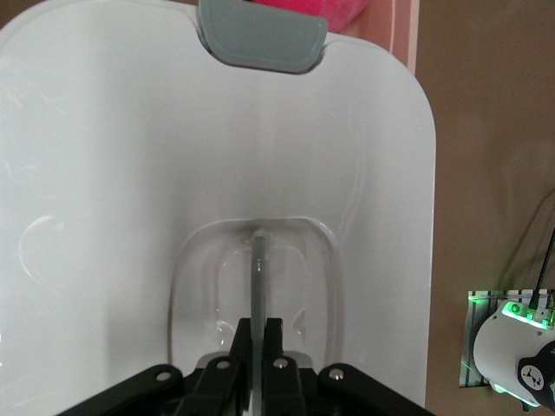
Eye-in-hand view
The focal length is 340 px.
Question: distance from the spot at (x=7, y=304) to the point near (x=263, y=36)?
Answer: 174 millimetres

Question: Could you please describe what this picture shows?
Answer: A black gripper is positioned over a white plastic lid with a grey latch and a clear recessed area, on a brown surface with a white device with green lights off to the right.

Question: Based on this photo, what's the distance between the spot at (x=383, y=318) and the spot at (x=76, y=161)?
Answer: 188 millimetres

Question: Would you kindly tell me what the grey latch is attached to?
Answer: The grey latch is on the edge of the white plastic lid.

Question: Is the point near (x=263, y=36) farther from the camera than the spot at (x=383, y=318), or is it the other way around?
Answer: the spot at (x=383, y=318)

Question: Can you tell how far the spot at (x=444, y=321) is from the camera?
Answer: 636 millimetres

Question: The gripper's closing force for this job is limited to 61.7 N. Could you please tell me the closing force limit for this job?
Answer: 61.7 N

